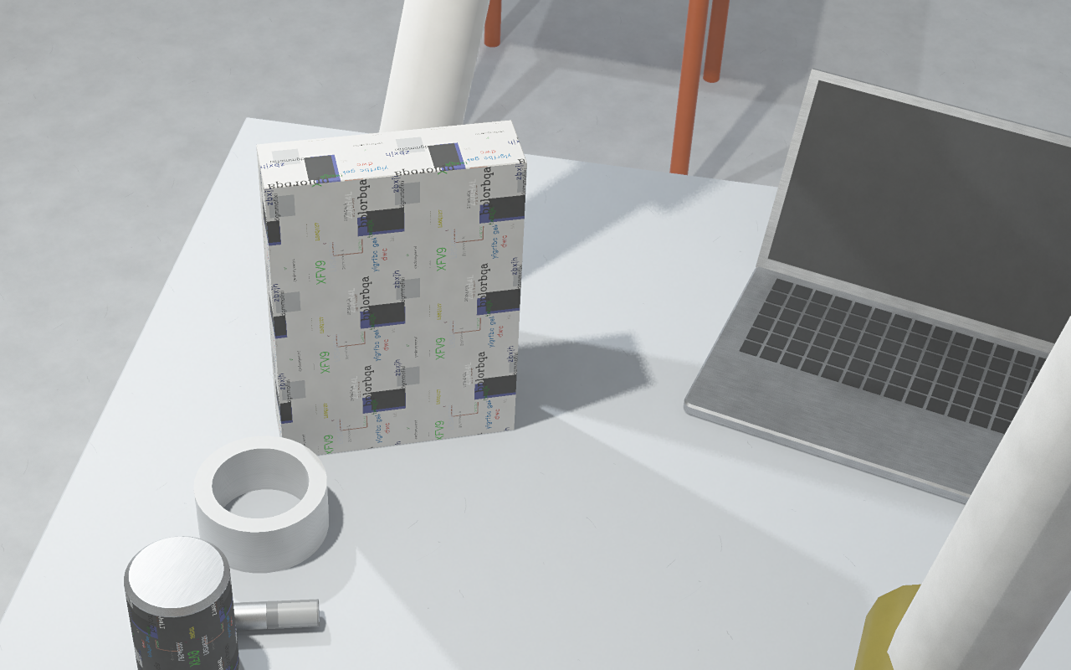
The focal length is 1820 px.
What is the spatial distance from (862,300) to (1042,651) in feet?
1.328

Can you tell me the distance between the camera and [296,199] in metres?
1.345

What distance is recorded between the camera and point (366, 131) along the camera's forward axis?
2.919 m

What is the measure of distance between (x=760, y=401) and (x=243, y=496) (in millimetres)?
449

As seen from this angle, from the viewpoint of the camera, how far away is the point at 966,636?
1120 millimetres

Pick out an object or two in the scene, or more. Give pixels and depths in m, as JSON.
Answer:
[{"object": "battery", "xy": [277, 614], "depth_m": 1.376}, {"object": "box", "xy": [394, 283], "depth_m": 1.420}]

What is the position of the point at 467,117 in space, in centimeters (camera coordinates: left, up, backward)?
(11.1, 35.2, -295.8)

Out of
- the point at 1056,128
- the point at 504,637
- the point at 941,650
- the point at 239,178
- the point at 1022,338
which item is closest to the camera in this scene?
the point at 941,650

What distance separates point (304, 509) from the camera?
4.647 feet

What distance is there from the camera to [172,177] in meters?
2.806

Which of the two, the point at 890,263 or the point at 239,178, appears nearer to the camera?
the point at 890,263

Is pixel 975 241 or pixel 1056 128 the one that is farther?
pixel 1056 128

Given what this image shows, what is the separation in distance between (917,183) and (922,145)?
3.5 cm

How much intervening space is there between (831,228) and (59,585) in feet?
2.495

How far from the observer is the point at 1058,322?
163.9 cm

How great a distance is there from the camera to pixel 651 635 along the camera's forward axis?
1400 millimetres

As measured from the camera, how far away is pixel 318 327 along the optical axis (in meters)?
1.432

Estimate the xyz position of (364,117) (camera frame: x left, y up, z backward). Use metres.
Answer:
(0.276, 0.351, -2.946)
